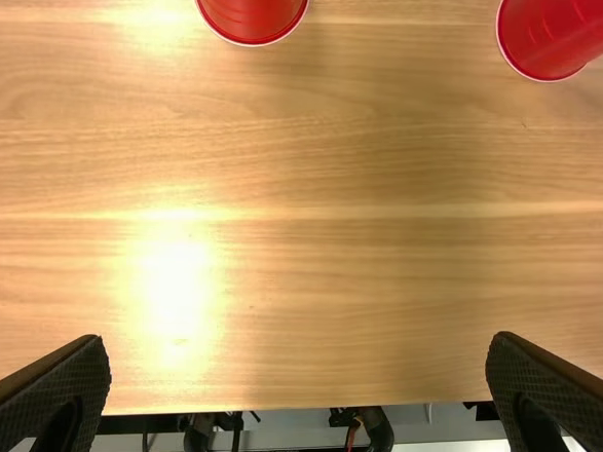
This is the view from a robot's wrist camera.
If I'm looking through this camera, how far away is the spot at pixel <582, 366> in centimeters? It's roughly 38.5cm from the lens.
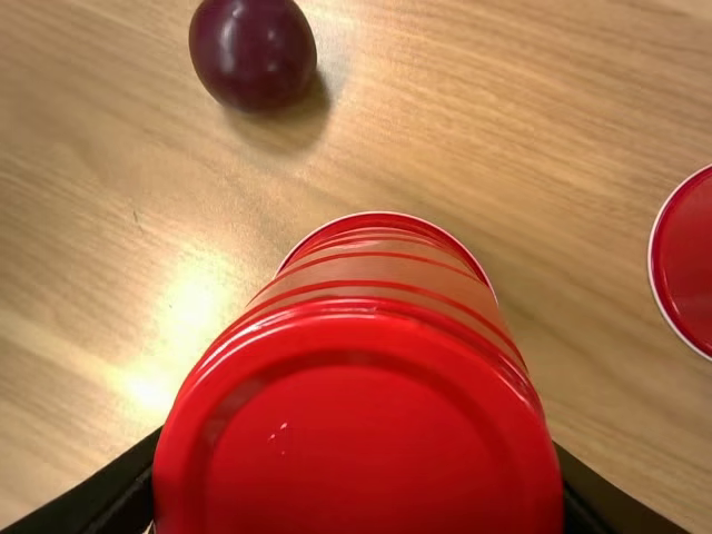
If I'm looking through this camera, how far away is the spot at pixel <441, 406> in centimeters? It's roughly 6.7cm from the lens.
